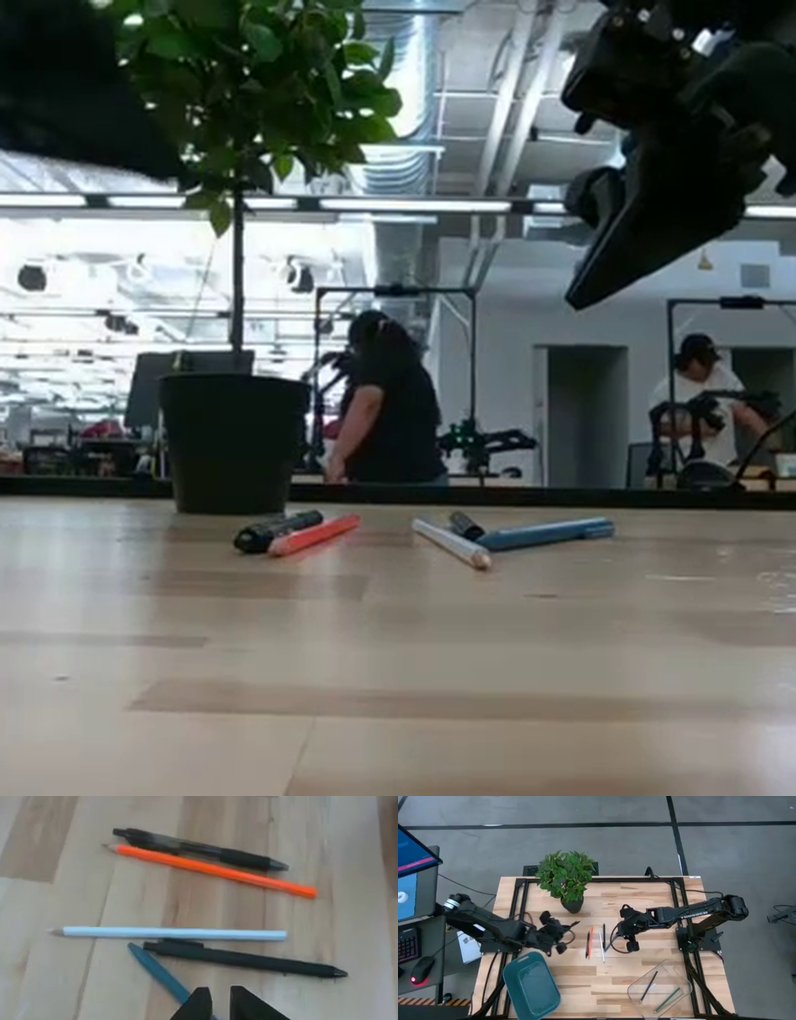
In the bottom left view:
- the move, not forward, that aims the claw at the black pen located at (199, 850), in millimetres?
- Translate 2 mm to the left and 30 mm up.
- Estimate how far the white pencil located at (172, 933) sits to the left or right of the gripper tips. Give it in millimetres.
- Close to 22 mm to the left.
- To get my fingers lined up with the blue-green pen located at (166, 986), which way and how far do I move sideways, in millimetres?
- Roughly 26 mm to the left.
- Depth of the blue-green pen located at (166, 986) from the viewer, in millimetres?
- It's roughly 228 mm from the lens.
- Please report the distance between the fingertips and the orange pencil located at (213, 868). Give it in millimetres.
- Estimated at 171 mm.
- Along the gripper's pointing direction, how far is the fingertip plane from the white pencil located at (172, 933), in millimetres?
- About 132 mm.
